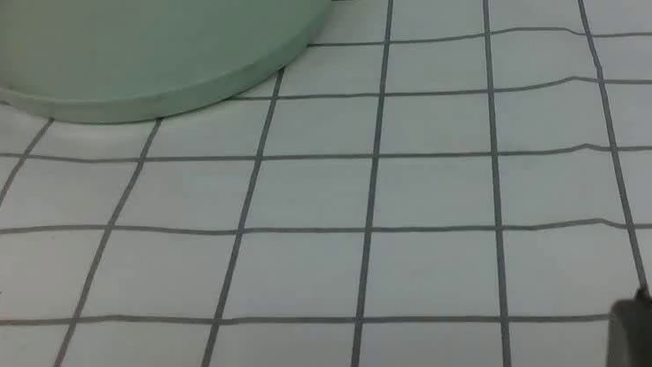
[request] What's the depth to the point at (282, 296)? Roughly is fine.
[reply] approximately 0.28 m
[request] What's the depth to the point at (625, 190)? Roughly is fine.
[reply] approximately 0.29 m
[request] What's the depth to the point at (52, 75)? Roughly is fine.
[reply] approximately 0.39 m
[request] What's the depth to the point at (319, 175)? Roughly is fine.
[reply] approximately 0.32 m
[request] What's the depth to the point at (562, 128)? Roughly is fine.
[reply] approximately 0.32 m
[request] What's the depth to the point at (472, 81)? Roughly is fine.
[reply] approximately 0.35 m
